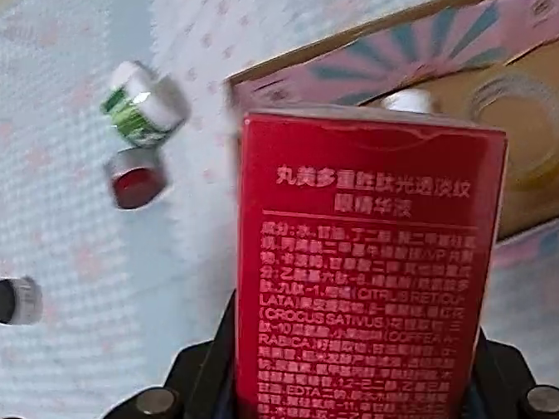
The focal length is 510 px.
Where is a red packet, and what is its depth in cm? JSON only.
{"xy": [368, 211], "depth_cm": 8.0}
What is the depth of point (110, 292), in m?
0.478
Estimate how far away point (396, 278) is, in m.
0.081
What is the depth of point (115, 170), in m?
0.470
